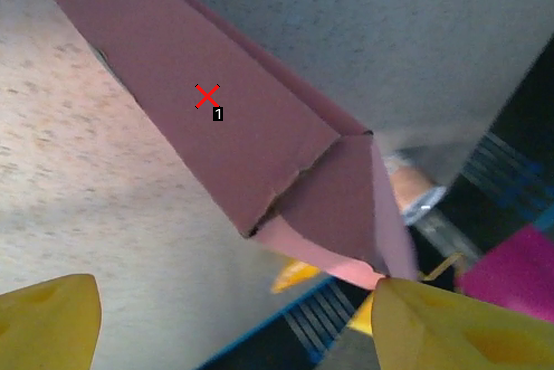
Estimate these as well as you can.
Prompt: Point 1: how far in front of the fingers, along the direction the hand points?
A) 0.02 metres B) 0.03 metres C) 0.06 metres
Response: B)

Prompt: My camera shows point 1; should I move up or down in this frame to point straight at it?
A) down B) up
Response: B)

